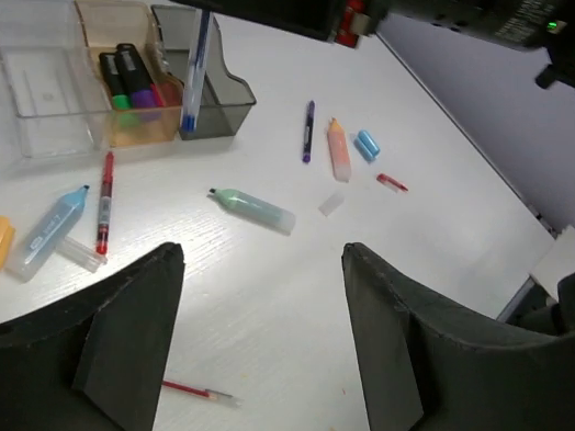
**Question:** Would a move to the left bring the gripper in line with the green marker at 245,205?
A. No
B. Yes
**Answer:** B.

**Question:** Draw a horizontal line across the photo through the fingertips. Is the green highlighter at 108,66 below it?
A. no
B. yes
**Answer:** A.

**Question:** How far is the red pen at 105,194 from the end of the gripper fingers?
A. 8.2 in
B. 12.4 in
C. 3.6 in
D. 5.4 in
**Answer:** B.

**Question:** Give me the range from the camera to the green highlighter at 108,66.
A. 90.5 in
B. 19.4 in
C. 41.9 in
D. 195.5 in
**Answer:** B.

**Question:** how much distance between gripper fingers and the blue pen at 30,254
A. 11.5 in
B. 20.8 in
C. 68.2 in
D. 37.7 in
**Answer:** A.

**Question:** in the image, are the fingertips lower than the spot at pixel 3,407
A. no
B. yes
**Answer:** A.

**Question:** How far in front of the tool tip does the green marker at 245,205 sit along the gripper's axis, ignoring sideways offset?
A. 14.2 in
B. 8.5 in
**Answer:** B.

